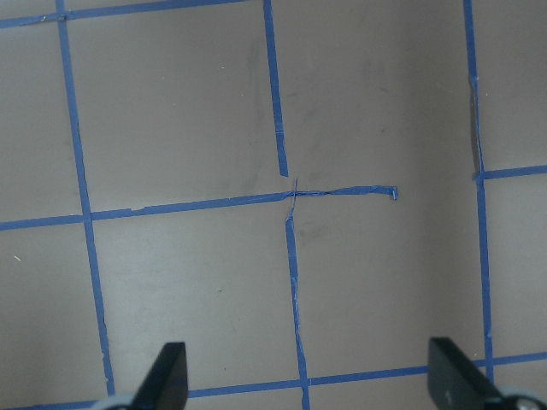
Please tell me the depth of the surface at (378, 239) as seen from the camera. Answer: 49.3 centimeters
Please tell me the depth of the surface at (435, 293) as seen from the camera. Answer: 50.0 centimeters
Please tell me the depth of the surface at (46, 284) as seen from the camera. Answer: 49.4 centimeters
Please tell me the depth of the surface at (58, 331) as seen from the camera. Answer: 50.0 centimeters
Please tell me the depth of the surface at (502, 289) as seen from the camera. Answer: 50.0 centimeters
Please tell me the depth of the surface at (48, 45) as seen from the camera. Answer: 46.7 centimeters
